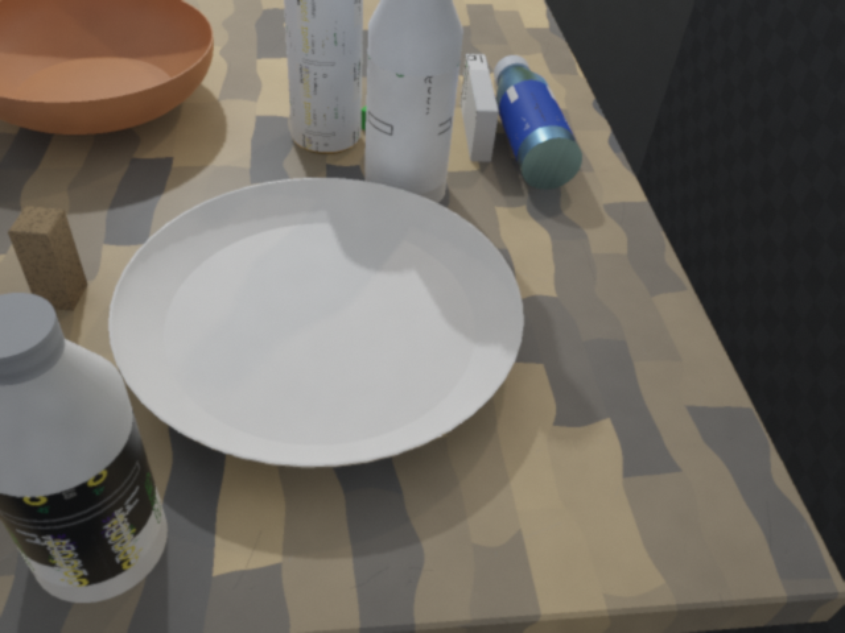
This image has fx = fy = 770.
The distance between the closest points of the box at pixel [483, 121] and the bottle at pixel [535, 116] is 0.3 in.
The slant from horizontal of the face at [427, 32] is 64°.
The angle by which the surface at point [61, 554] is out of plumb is 0°.
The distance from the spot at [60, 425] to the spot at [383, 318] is 8.7 in.
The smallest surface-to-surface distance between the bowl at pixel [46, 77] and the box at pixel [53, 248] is 4.7 in.
